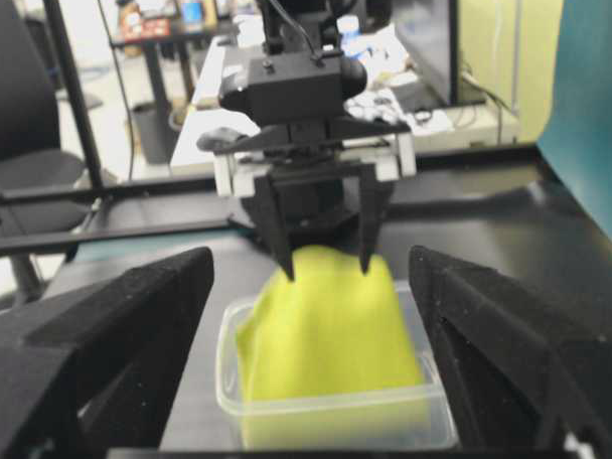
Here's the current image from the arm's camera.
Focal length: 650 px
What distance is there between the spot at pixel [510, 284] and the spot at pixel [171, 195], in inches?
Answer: 33.3
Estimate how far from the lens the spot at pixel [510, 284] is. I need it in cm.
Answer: 11.4
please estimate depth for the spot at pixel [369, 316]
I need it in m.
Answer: 0.479
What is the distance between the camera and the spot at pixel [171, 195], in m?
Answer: 0.927
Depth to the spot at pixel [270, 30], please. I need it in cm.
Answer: 51.6
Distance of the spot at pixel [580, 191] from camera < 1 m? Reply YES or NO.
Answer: YES
